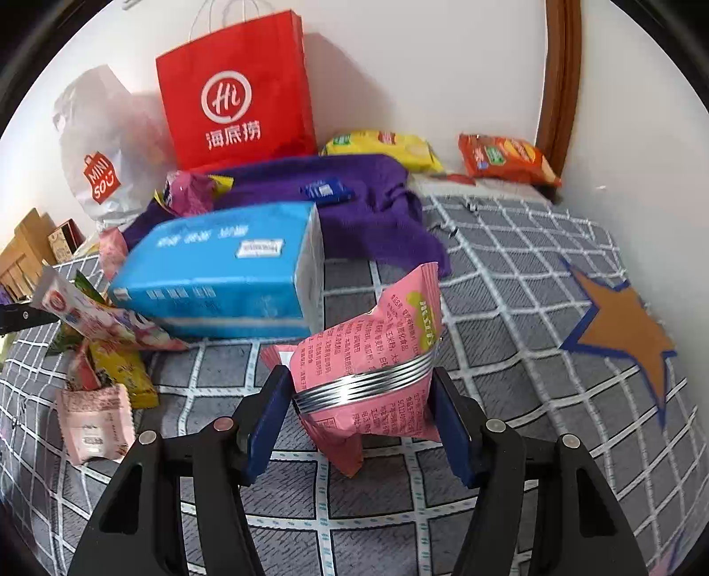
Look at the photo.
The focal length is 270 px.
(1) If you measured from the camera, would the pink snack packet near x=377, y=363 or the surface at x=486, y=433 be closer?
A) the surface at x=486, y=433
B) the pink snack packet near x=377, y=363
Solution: A) the surface at x=486, y=433
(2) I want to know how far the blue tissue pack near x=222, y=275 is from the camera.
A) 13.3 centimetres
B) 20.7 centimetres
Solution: A) 13.3 centimetres
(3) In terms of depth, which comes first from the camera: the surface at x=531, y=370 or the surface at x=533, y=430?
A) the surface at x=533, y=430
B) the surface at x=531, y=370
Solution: A) the surface at x=533, y=430
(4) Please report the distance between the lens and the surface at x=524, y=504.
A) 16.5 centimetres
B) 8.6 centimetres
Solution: B) 8.6 centimetres
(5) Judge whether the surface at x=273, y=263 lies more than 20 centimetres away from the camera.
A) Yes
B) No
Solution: B) No
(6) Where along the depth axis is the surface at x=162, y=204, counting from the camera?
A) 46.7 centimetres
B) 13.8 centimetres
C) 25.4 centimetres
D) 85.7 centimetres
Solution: C) 25.4 centimetres
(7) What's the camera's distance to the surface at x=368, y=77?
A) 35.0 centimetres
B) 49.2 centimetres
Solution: A) 35.0 centimetres
